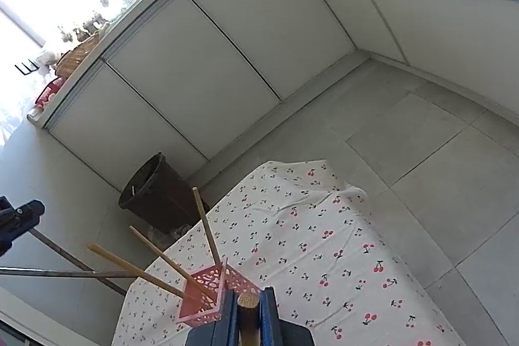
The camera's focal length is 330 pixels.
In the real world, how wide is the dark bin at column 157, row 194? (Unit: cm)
The true width of the dark bin at column 157, row 194 is 21.5 centimeters.

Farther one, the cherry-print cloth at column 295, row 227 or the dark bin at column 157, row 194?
In this photo, of the cherry-print cloth at column 295, row 227 and the dark bin at column 157, row 194, the more distant one is the dark bin.

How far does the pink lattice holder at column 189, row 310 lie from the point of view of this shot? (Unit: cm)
The camera sees the pink lattice holder at column 189, row 310 at a depth of 40.7 centimeters.

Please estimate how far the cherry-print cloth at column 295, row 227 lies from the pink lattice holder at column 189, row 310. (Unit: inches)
The actual distance between the cherry-print cloth at column 295, row 227 and the pink lattice holder at column 189, row 310 is close to 8.3 inches.

